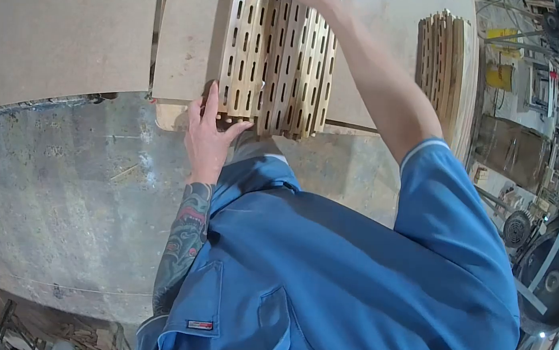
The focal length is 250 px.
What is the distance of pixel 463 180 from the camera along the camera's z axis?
0.659 ft

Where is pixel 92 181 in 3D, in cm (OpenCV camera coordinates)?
(-108.6, 4.8, 112.9)

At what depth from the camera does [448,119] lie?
21.04 inches

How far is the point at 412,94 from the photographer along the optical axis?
0.248 metres

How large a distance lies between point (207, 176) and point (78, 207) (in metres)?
1.371

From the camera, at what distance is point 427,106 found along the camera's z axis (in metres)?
0.250

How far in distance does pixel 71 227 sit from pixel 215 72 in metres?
1.549

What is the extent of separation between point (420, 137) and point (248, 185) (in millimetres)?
373

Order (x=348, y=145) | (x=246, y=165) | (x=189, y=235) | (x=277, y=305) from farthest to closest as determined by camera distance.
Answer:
(x=348, y=145) > (x=246, y=165) > (x=189, y=235) > (x=277, y=305)

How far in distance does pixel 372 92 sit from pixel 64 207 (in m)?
1.732

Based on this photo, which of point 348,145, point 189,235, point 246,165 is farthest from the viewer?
point 348,145

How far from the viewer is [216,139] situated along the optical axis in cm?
38.5

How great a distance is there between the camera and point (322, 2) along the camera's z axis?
283 mm

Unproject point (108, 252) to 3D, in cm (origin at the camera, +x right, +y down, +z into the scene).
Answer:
(-113.4, 54.5, 128.9)

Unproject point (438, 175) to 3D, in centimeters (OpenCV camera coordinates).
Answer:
(16.1, 0.2, 20.9)

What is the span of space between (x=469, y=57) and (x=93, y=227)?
6.527 feet

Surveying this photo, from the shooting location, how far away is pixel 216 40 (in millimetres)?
382

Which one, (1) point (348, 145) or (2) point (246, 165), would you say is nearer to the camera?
(2) point (246, 165)

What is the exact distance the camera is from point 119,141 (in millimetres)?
1125

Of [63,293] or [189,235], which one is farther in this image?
[63,293]

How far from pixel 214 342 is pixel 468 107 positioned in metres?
0.773

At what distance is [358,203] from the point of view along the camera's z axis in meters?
1.901
